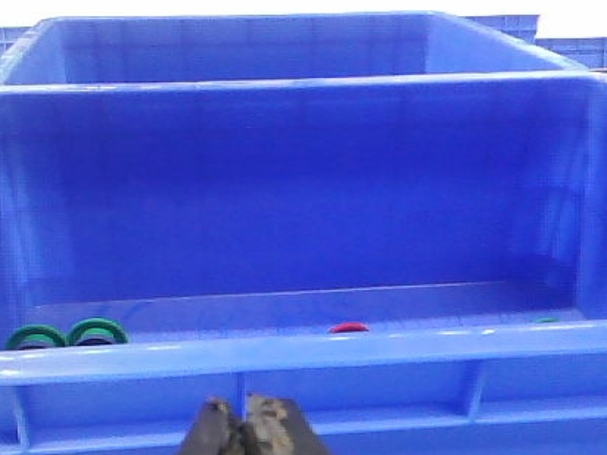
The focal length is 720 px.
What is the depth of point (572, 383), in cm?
22.2
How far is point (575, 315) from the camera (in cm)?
52.2
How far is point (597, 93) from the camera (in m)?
0.489
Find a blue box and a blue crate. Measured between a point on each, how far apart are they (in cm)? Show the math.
Blue box: pixel (509, 221), depth ≈ 54.3 cm
Blue crate: pixel (67, 50), depth ≈ 77.2 cm
Difference in the image plane ≈ 43.5 cm
Depth difference = 77.2 − 54.3 = 22.9 cm
Straight-line distance = √(difference in the image plane² + depth difference²) = √(43.5² + 22.9²) = 49.2 cm
